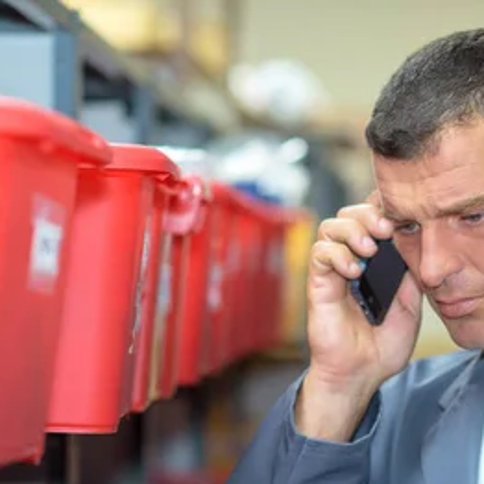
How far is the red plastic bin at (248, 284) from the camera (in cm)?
288.7
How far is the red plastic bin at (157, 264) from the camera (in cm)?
162.8
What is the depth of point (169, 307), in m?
1.800
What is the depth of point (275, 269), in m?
3.514
